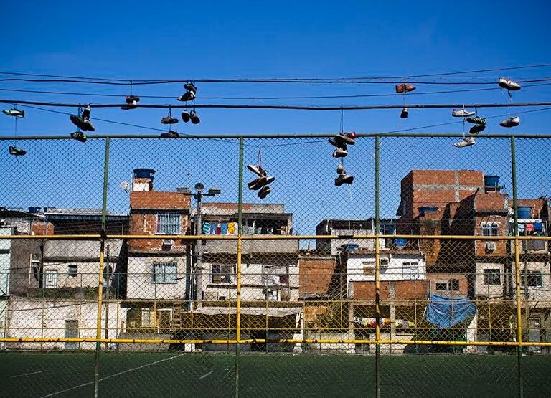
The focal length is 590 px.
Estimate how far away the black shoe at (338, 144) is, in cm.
790.6
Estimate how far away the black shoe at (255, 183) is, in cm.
823.4
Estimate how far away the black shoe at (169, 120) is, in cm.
1365.2
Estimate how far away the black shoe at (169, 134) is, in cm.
786.7
